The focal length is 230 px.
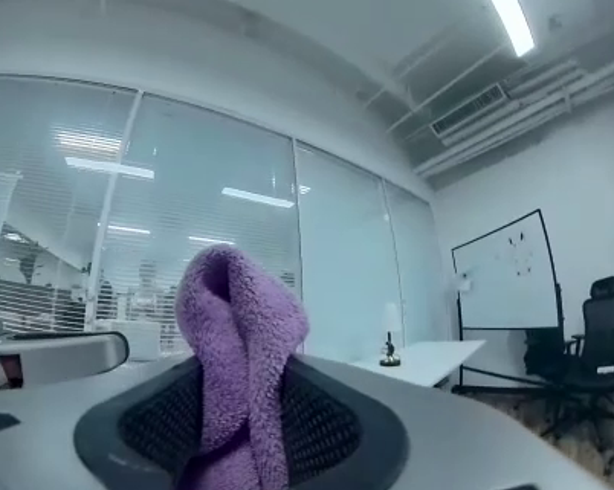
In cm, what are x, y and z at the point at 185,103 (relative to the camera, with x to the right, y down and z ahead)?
(-71.3, -91.0, 116.5)

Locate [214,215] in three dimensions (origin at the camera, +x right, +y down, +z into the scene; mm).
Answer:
(-488, -158, 1159)

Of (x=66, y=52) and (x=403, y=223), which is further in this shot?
(x=403, y=223)

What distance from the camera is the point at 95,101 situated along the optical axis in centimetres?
80.4

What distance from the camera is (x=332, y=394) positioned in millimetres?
70

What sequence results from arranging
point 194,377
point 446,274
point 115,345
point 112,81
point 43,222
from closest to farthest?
point 194,377 → point 115,345 → point 43,222 → point 112,81 → point 446,274

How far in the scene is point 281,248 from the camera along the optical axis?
1391 mm

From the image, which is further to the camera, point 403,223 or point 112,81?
point 403,223

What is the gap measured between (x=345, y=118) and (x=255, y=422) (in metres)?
2.584

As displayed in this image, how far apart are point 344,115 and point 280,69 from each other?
0.786 meters

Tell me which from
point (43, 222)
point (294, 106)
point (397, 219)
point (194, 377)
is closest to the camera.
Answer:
point (194, 377)

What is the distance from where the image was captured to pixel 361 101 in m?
2.595

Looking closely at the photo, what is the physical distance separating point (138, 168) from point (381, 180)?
215.9 centimetres

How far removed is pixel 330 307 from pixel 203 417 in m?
1.496

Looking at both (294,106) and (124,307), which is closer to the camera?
(124,307)

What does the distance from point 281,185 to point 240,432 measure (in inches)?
59.29

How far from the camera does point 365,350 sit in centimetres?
165.5

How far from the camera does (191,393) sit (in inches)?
3.00

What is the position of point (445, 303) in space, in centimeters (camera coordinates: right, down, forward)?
(168.6, 68.2, 272.0)

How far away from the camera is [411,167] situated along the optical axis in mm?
2930

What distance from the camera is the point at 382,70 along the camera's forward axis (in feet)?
7.166

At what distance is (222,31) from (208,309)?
2.489m

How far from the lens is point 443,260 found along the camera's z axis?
2.890 m
